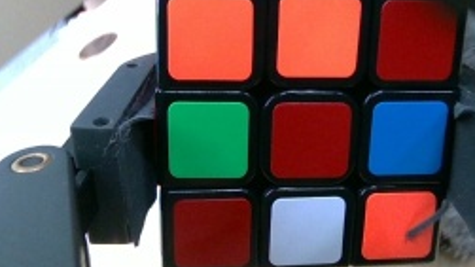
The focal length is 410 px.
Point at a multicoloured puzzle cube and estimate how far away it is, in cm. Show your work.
Location: (307, 67)
Edges: (158, 127), (451, 127)
Apparent span = 451 - 158 = 293 px
Actual span: about 6.2 cm
Depth = focal length * actual span / apparent span = 410 * 6.2 / 293 = 8.7 cm
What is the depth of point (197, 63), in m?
0.083
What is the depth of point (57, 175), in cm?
6.7
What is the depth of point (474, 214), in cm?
8.0
